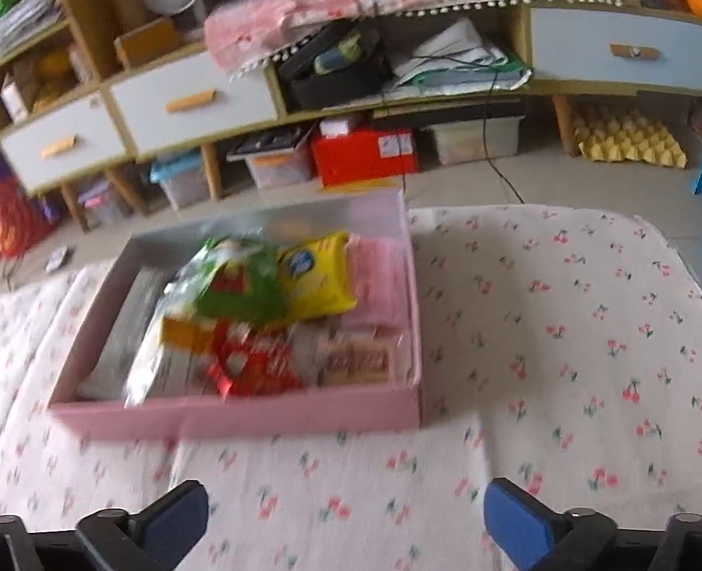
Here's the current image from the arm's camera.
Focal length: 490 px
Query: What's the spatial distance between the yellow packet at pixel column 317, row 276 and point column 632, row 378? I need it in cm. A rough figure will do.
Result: 22 cm
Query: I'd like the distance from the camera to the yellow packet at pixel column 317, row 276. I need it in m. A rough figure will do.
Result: 0.33 m
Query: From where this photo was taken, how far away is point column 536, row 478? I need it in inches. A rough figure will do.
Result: 9 in
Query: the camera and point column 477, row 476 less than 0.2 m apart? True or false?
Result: false
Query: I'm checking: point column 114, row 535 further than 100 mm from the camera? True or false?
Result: false
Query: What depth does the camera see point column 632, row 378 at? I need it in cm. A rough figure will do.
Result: 27 cm
